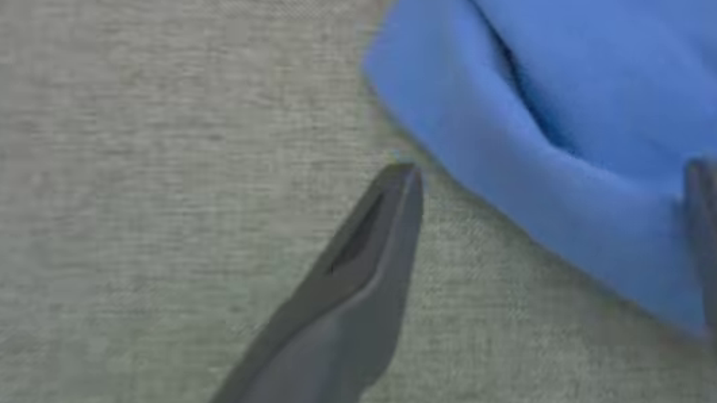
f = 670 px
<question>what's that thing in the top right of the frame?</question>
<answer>It's a piece of soft, folded cloth.</answer>
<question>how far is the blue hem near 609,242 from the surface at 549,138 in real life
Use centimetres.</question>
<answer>2.6</answer>
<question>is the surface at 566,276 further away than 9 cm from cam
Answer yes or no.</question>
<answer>yes</answer>
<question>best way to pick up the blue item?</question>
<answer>pinch a fold and lift gently</answer>
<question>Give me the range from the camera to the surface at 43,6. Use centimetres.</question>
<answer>14.1</answer>
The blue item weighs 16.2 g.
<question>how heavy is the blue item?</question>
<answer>16.2 g</answer>
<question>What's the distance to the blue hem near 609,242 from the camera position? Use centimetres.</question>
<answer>10.9</answer>
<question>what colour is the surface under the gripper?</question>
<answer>greyish green</answer>
